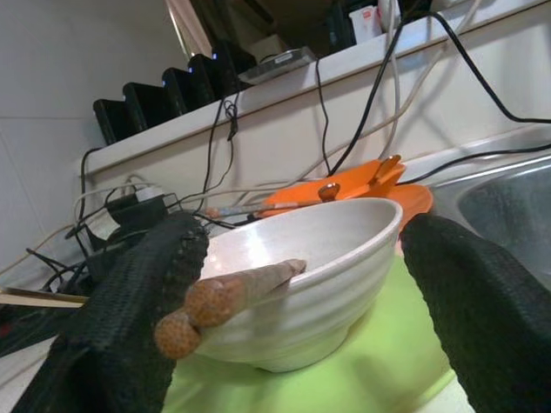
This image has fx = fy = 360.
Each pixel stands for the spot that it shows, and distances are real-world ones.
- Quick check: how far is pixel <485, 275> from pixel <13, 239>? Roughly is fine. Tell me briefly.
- approx 692 millimetres
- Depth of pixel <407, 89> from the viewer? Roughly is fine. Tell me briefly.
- Estimated at 550 millimetres.
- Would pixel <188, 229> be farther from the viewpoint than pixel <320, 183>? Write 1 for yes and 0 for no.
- 0
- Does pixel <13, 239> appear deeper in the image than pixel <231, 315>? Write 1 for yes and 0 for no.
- 1
